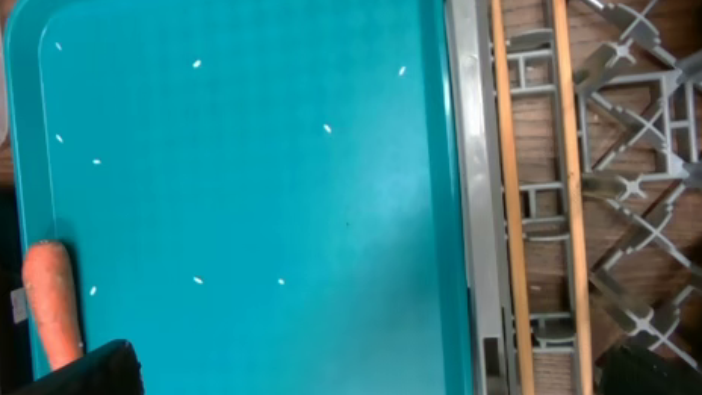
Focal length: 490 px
The surface at <533, 0> is at a depth of 27.2 cm.
In camera coordinates, the surface at <220, 65> has a depth of 31.9 cm.
From where the picture was taken, the surface at <254, 136> is about 31.5 cm away.
The range from the camera to the surface at <283, 214> is 31.3 cm.
The camera sees the surface at <492, 238> at a depth of 18.7 cm.
The estimated depth of the surface at <147, 374> from the camera is 34.5 cm.
The distance of the surface at <492, 238> from the surface at <147, 374> is about 27.2 cm.
